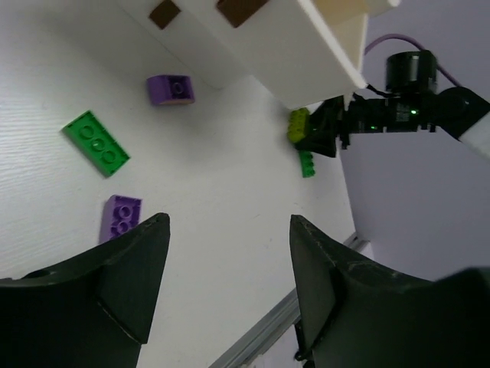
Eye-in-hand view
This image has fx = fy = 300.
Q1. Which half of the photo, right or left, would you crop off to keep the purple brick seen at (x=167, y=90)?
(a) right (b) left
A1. (a)

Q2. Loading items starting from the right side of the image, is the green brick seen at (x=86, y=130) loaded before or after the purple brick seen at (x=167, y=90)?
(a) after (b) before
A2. (a)

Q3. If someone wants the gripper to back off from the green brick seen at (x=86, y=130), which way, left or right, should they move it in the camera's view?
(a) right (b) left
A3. (a)

